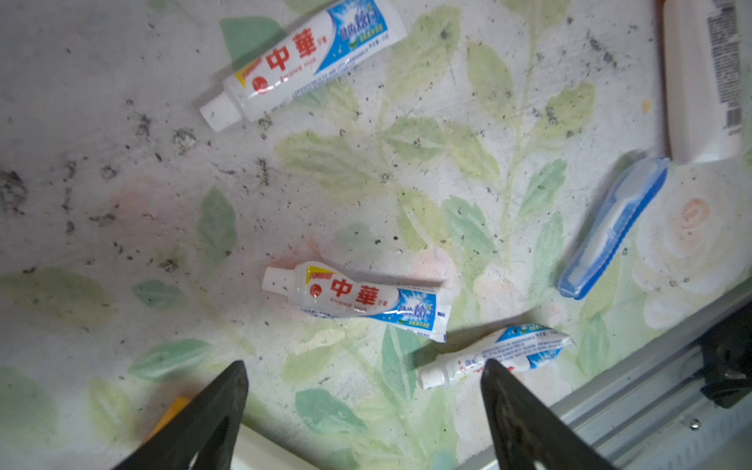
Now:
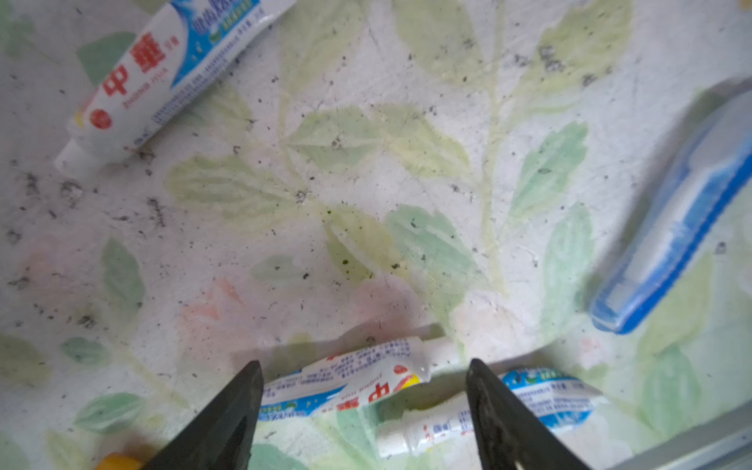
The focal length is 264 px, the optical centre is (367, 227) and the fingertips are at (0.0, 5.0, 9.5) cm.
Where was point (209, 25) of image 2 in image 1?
[350, 35]
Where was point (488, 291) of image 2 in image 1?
[500, 267]
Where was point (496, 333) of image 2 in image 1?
[501, 298]
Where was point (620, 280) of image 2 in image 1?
[578, 264]
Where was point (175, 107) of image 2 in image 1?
[309, 89]
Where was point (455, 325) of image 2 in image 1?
[476, 291]
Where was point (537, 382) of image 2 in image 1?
[527, 332]
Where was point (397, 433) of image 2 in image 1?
[436, 369]
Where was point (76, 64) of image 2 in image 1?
[217, 32]
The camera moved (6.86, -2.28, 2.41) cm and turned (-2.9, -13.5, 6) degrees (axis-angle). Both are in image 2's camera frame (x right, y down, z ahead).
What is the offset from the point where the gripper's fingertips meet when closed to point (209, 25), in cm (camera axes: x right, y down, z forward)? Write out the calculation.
Match in image 1: (350, 35)
Lens distortion: small
Corrected for the turn = (350, 35) rotated by (2.9, 13.5, -6) degrees = (391, 13)
Shift in x = 391 − 209 = 182 px
Pixels from centre = 391 − 367 = 24 px
Depth = (focal length × move right − pixels from centre × move ahead) / shift = (264 × 6.86 − 24 × 2.41) / 182 = (1811.04 − 57.84) / 182 = 1753.2 / 182 = 9.6 cm
Right of the camera ≈ -5.8 cm
Down from the camera ≈ -6.9 cm
Offset = (right, down, depth) − fingertips = (-5.8, -6.9, 9.6) − (0.0, 5.0, 9.5) = (-5.8, -11.9, 0.1) cm
Would closing now pinch that exact spot? no
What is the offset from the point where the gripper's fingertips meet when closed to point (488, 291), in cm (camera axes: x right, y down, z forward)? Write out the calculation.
Match in image 1: (500, 267)
Lens distortion: small
Corrected for the turn = (500, 267) rotated by (2.9, 13.5, -6) degrees = (593, 239)
Shift in x = 593 − 488 = 105 px
Pixels from centre = 593 − 367 = 226 px
Depth = (focal length × move right − pixels from centre × move ahead) / shift = (264 × 6.86 − 226 × 2.41) / 105 = (1811.04 − 544.66) / 105 = 1266.38 / 105 = 12.1 cm
Right of the camera ≈ 5.5 cm
Down from the camera ≈ 2.7 cm
Offset = (right, down, depth) − fingertips = (5.5, 2.7, 12.1) − (0.0, 5.0, 9.5) = (5.5, -2.3, 2.6) cm
Would closing now pinch that exact spot? no
